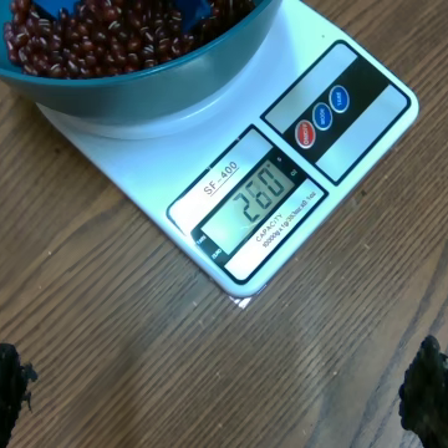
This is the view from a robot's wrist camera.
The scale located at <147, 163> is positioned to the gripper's left.
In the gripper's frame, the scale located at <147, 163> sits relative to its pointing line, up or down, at 0.7 cm up.
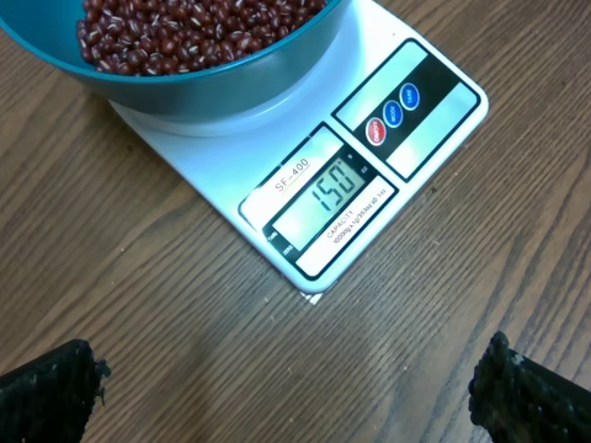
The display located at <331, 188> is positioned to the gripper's right.
